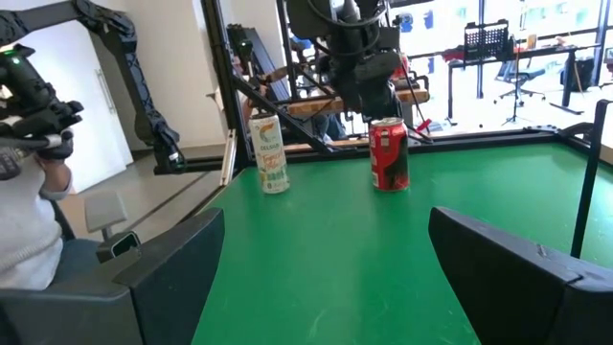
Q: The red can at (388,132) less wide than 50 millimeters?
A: no
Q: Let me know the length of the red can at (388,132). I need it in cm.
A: Best guess, 12.8 centimeters.
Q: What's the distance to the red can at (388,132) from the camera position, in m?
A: That's 0.520 meters.
